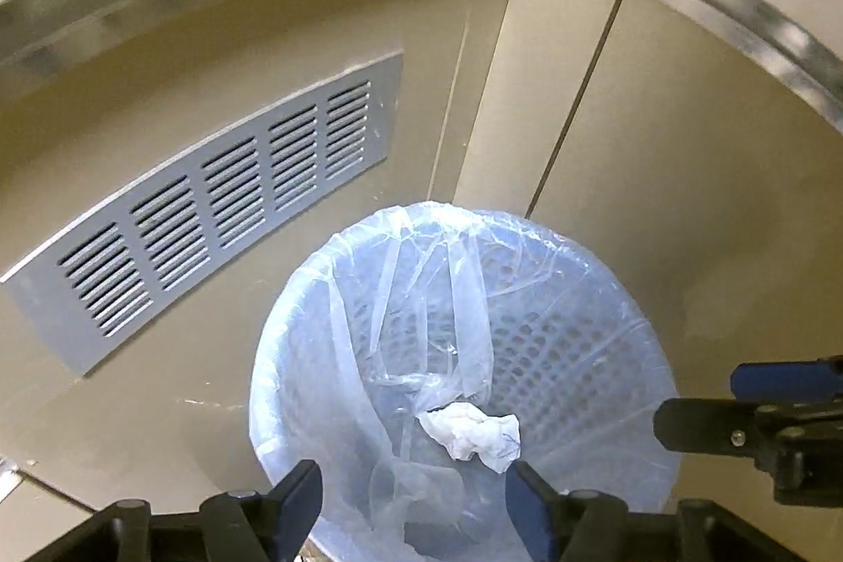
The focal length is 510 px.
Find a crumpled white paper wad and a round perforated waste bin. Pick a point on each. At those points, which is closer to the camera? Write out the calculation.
Crumpled white paper wad: at (473, 437), depth ≈ 46.2 cm
Round perforated waste bin: at (579, 351), depth ≈ 35.5 cm
Depths: 35.5 < 46.2
Closer to the camera: round perforated waste bin
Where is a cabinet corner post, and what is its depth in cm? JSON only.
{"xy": [498, 118], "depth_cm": 36.3}
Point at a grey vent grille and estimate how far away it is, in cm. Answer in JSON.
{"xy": [203, 214], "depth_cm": 22.0}
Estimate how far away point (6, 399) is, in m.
0.18
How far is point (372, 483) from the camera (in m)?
0.42
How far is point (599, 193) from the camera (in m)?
0.34
